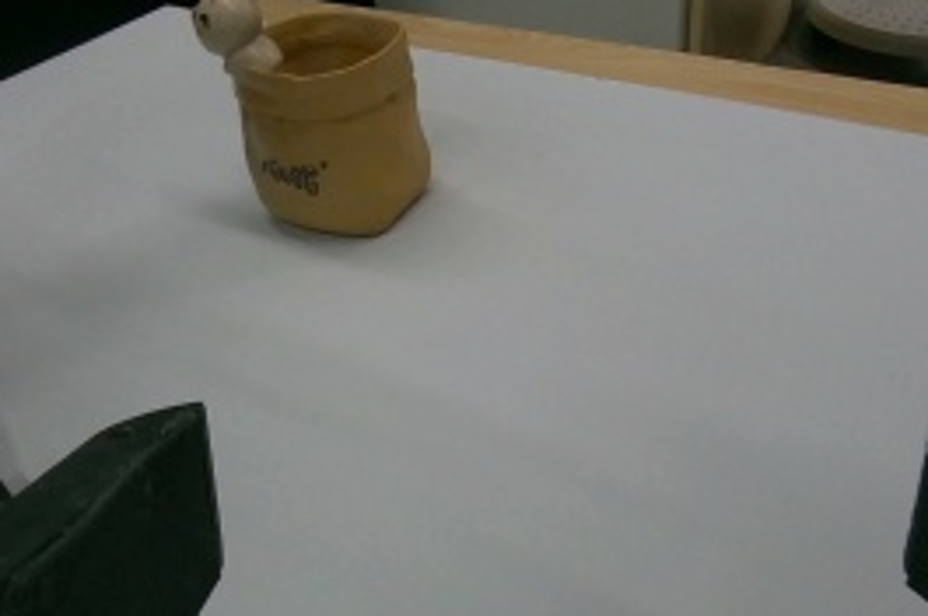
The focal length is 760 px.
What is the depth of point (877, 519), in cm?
21.7
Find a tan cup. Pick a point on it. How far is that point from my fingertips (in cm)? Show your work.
Where the fingertips would meet: pixel (552, 442), depth ≈ 11.2 cm
Tan cup: pixel (330, 124), depth ≈ 30.8 cm
Forward = object depth − fingertip depth = 30.8 − 11.2 = 19.6 cm
Right of the fingertips ≈ -7.4 cm
Down from the fingertips ≈ -11.5 cm
Distance = √(forward² + right² + down²) = √(19.6² + (-7.4)² + (-11.5)²) = 23.9 cm
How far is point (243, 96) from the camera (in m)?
0.317
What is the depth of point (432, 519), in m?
0.234
